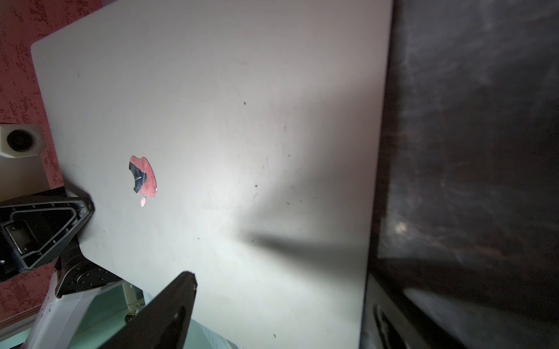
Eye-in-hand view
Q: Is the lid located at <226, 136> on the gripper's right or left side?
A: Pretty sure it's left.
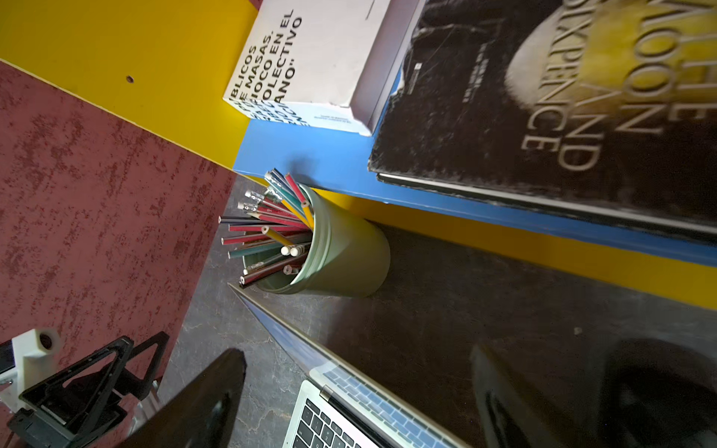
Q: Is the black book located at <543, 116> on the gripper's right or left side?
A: Pretty sure it's right.
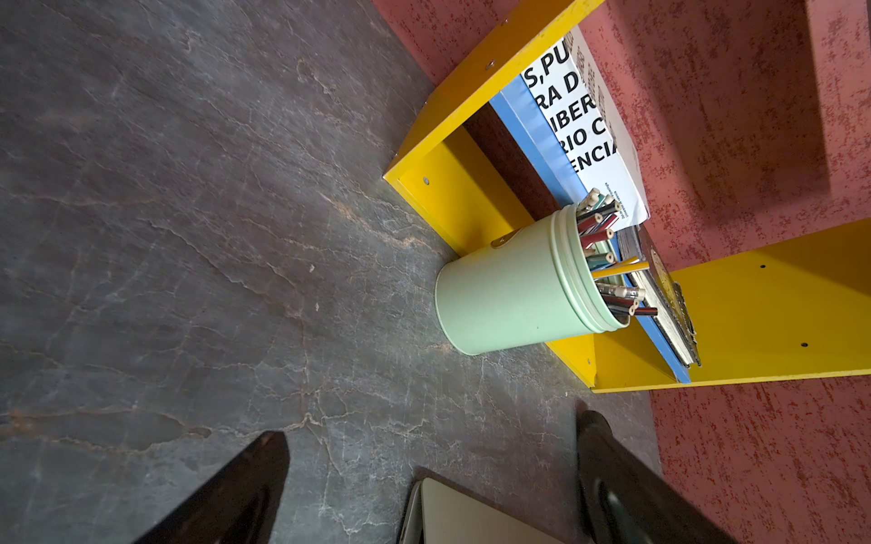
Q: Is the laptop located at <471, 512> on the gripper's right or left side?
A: Pretty sure it's right.
